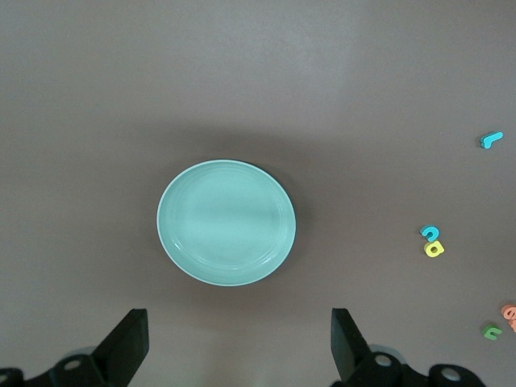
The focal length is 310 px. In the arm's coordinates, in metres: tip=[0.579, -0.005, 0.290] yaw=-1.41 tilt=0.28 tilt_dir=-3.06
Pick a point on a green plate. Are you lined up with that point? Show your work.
Green plate: pixel (226, 218)
Spot straight below the gripper: (256, 170)
Error right in the picture ≈ -0.046 m
Error up in the picture ≈ -0.078 m
Picture right, in the arm's axes = (cos(yaw), sin(yaw)) = (cos(-1.41), sin(-1.41)) = (0.160, -0.987)
Picture up, in the arm's axes = (-sin(yaw), cos(yaw)) = (0.987, 0.160)
Move = error right × picture right + error up × picture up = -0.046 × (0.160, -0.987) + (-0.078) × (0.987, 0.160) = (-0.084, 0.033) m
Target = tip + move = (0.579, -0.005) + (-0.084, 0.033) = (0.495, 0.028) m
Distance to move = √((-0.084)² + 0.033²) = 0.090 m
Lined up (within 0.02 m)? 0.090 ≥ 0.02, so no
